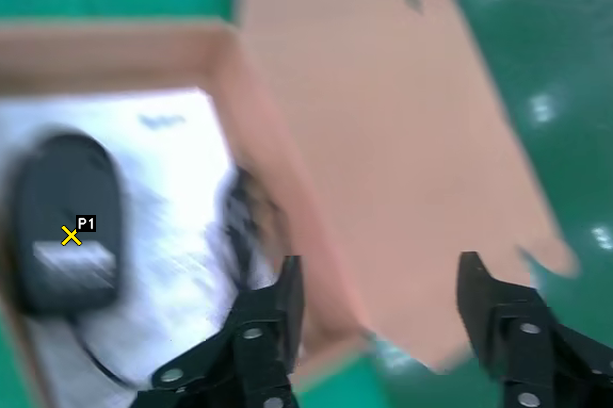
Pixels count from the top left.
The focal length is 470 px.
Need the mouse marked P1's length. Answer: approximately 11.3cm
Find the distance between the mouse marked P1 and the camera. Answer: approximately 26.9cm
